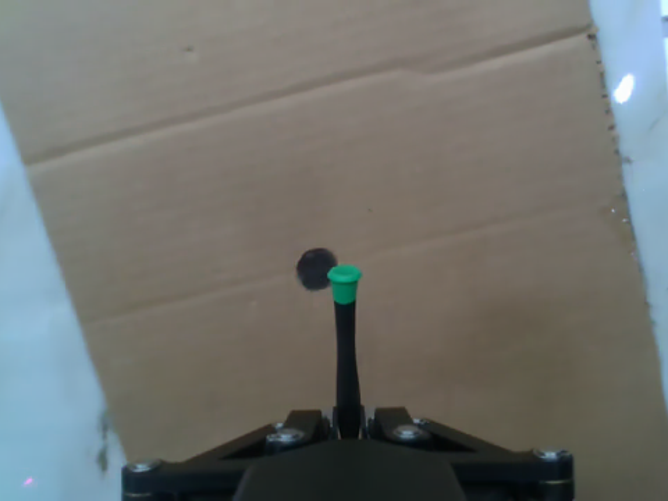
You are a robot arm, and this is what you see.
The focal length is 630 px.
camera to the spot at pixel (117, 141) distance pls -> 12.7 inches
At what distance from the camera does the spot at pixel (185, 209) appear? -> 12.8 inches
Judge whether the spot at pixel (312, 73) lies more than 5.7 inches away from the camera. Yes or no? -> yes
